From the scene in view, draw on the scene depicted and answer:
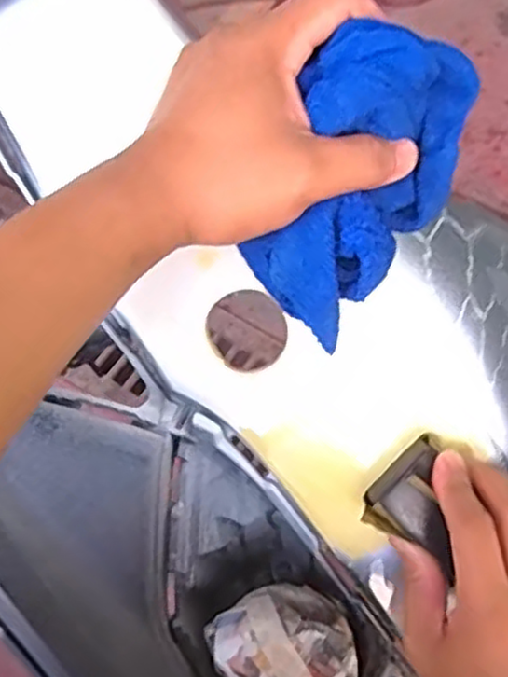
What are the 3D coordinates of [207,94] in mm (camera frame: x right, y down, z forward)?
(-20, -106, 331)

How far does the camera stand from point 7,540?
0.408 metres

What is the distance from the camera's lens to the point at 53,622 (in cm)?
42.2

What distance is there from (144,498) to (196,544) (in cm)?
4.9

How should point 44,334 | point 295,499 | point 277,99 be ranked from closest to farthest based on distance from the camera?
point 44,334 → point 277,99 → point 295,499

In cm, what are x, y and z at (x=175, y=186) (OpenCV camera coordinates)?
(-3.5, -6.7, 33.2)

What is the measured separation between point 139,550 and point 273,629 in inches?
3.84

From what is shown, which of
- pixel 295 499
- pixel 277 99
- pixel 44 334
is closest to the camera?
pixel 44 334

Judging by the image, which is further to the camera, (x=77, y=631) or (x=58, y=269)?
(x=77, y=631)

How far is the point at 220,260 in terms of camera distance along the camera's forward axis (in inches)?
15.73

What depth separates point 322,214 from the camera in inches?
13.68

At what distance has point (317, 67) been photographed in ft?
1.118

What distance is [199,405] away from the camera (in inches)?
16.51

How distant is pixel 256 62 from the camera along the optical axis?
12.95 inches

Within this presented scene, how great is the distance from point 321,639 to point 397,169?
286 millimetres

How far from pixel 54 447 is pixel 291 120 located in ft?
0.725

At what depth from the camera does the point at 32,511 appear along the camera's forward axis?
0.412 meters

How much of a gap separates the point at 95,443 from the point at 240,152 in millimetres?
187

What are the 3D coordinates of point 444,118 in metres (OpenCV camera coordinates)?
(0.092, -0.105, 0.354)

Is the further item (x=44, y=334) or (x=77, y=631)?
(x=77, y=631)

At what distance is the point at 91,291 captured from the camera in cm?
31.3

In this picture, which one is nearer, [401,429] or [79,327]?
[79,327]

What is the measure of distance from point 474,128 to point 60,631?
5.787 ft
